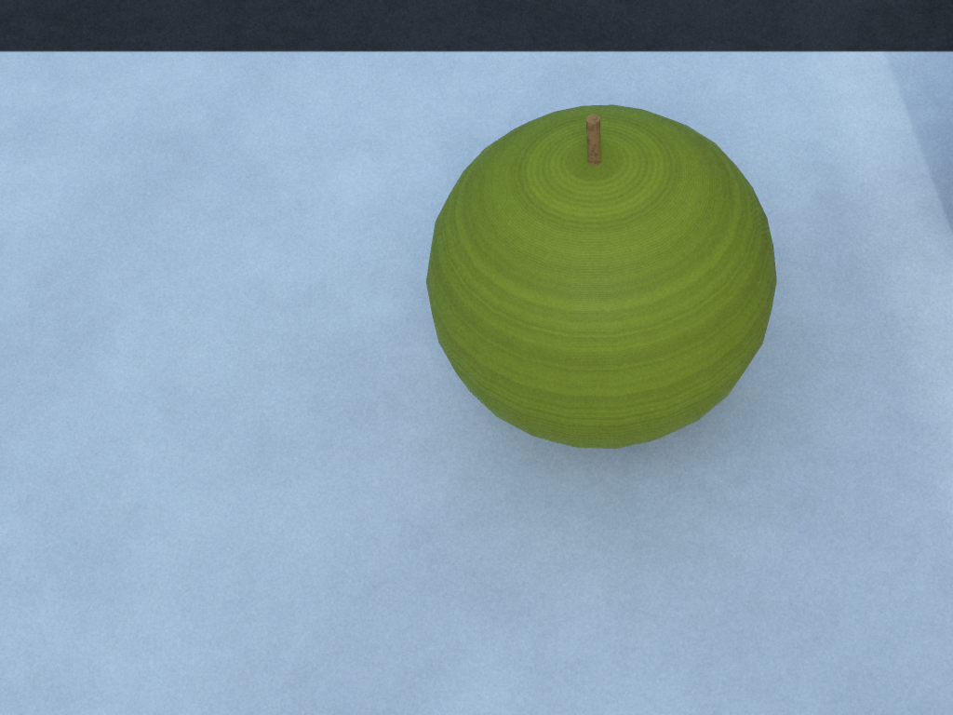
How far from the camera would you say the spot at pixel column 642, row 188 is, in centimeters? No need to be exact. 19 centimetres.
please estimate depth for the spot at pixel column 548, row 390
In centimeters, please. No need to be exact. 20 centimetres.
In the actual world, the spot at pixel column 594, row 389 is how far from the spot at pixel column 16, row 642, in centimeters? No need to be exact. 14 centimetres.
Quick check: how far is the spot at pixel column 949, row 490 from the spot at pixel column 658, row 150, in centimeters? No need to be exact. 10 centimetres.
